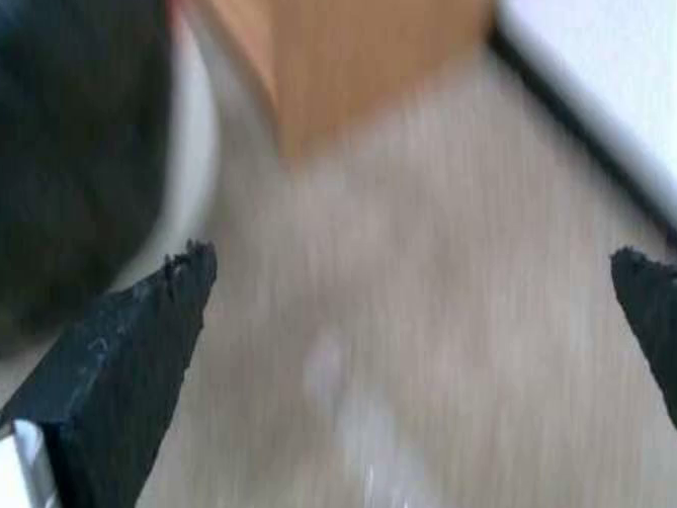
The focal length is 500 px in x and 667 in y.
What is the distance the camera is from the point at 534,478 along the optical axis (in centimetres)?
41.8

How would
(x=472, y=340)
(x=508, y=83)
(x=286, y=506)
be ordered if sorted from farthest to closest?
(x=508, y=83)
(x=472, y=340)
(x=286, y=506)

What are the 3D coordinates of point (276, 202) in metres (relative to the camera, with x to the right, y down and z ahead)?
(-0.063, -0.040, 0.529)

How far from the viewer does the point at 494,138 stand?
603 mm

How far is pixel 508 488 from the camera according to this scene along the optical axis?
1.354 feet

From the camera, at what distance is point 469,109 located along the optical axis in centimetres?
62.1

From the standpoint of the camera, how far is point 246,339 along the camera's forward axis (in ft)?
1.498

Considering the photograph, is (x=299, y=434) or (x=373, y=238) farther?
(x=373, y=238)

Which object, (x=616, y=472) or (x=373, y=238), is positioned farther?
(x=373, y=238)

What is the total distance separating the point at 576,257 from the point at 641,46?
18.0 centimetres

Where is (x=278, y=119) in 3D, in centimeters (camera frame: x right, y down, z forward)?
(-6.0, -10.4, 51.8)

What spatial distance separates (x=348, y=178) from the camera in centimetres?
55.2

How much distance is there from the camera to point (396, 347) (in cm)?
46.5

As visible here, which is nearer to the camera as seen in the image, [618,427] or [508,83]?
[618,427]

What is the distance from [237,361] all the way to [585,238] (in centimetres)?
39.5

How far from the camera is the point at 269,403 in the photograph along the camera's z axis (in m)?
0.432

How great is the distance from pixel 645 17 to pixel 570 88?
0.114 metres

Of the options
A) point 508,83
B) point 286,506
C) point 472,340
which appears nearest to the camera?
point 286,506

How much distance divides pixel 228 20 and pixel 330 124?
5.43 inches

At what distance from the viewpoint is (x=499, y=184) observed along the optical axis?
0.570 meters

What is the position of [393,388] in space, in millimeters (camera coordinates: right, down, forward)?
(51, 92, 446)

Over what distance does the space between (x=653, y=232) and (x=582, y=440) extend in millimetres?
235

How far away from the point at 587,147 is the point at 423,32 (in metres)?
0.230
